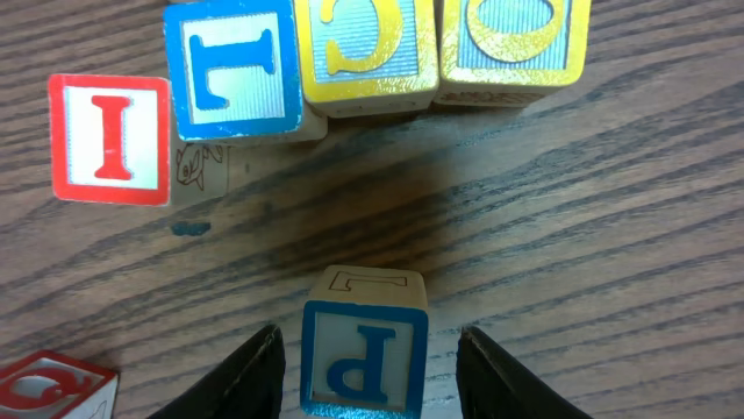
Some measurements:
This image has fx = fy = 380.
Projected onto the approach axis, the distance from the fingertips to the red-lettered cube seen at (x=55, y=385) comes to 0.010 meters.
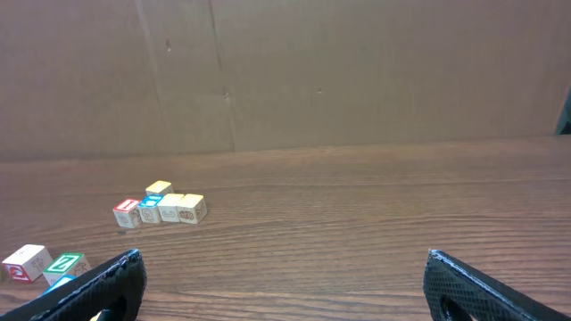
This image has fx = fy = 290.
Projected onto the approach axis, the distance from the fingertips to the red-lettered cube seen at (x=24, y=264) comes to 0.181 meters.
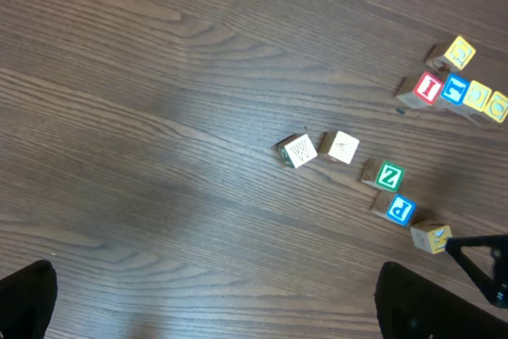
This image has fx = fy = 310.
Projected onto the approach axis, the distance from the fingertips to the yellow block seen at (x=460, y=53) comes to 0.312 meters.
